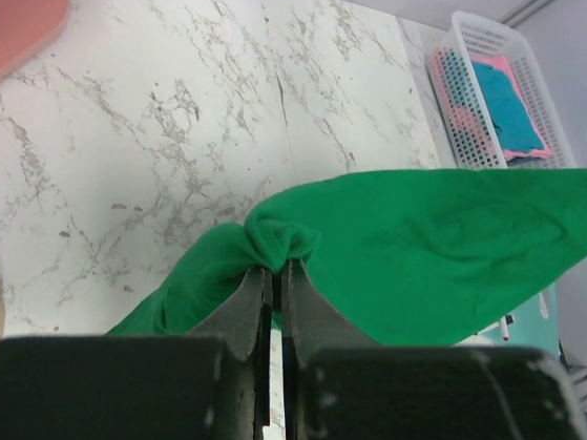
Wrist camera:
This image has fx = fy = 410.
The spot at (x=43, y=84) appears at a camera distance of 0.442 metres.
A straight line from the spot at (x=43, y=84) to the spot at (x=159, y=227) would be 0.203 metres long.
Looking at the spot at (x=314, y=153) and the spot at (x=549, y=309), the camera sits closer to the spot at (x=314, y=153).
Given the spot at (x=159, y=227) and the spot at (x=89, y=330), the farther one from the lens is the spot at (x=159, y=227).
